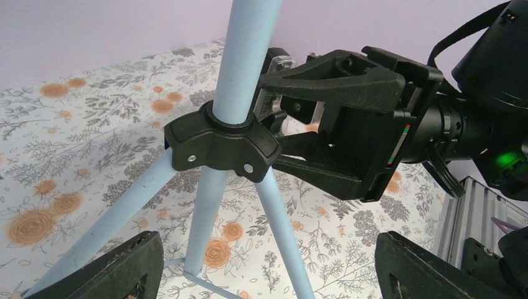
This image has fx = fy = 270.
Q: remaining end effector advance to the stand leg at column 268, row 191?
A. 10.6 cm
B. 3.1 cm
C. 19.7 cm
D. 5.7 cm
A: D. 5.7 cm
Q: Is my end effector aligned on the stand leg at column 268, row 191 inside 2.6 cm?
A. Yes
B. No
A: A. Yes
